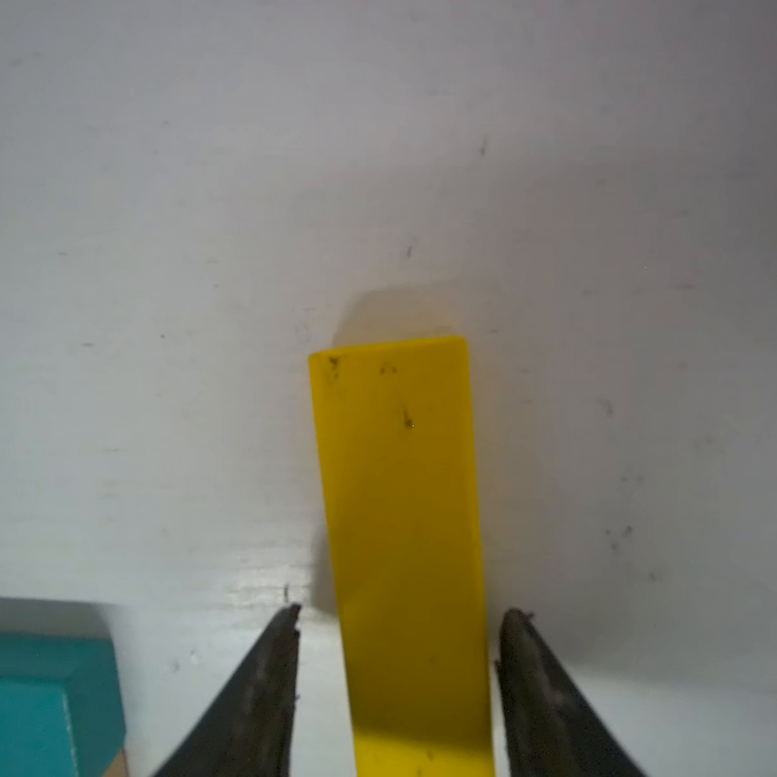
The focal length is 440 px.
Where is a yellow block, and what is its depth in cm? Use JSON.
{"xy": [394, 425], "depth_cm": 7.5}
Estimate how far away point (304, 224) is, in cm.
8.9
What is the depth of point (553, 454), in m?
0.09
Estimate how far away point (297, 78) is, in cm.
8.4
